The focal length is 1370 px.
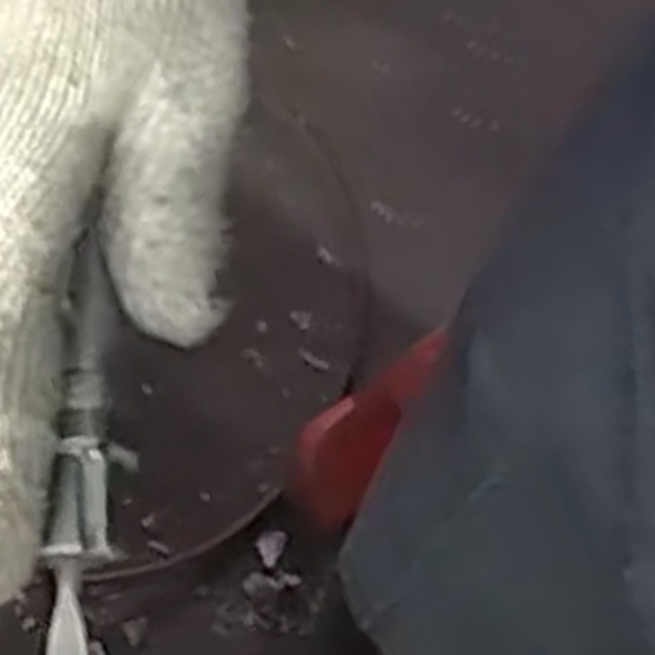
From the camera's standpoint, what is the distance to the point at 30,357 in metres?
0.28

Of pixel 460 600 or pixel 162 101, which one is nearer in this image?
pixel 162 101

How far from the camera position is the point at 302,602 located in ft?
3.61

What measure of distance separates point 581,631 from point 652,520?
5.7 centimetres

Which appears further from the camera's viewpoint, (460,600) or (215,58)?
(460,600)

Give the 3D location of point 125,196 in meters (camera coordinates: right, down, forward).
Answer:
(-0.044, -0.029, 0.294)

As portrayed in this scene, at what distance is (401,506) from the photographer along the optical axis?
0.49m

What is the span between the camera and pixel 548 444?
17.65 inches

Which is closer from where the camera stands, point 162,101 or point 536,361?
point 162,101

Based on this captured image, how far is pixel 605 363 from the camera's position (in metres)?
0.44

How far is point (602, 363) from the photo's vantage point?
44.0cm

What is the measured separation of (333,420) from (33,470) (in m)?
0.75

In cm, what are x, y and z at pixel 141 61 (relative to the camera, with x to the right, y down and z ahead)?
(-3.8, -5.4, 27.6)

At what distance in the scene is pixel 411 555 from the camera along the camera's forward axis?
48.1 centimetres

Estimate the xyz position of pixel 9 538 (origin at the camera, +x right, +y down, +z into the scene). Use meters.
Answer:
(-0.065, 0.043, 0.276)

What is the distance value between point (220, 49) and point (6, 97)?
0.05 metres

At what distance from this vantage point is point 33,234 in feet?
0.89

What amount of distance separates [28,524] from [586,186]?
0.27 meters

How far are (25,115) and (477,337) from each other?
251 millimetres

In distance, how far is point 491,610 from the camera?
466 mm

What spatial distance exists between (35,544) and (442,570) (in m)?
0.22
